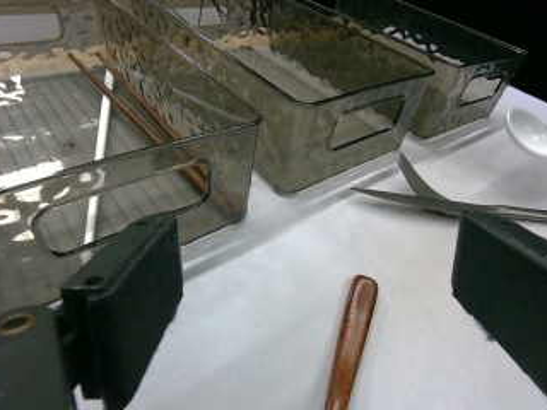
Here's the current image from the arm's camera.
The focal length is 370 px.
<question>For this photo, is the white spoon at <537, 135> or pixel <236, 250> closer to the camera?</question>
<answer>pixel <236, 250></answer>
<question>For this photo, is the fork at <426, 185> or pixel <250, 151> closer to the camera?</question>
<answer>pixel <250, 151></answer>
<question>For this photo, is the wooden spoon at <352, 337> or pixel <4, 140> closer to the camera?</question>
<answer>wooden spoon at <352, 337></answer>
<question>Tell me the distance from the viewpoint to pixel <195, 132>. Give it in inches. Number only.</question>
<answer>10.7</answer>
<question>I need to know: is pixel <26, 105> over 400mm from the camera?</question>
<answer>no</answer>
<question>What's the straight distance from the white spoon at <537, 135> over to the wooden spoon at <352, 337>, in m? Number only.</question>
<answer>0.249</answer>
